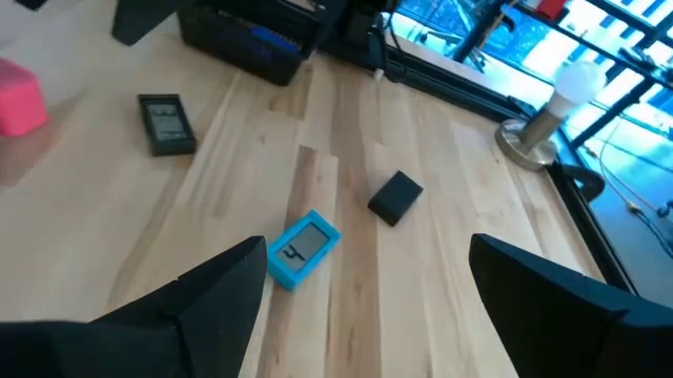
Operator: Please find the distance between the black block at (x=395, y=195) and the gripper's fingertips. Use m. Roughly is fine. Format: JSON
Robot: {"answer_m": 0.24}
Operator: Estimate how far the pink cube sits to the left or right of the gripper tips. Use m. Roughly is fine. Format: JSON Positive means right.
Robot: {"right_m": -0.24}
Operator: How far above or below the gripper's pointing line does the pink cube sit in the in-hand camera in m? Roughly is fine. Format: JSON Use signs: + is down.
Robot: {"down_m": -0.02}
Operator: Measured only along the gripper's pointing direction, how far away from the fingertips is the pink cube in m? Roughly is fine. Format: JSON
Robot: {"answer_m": 0.15}
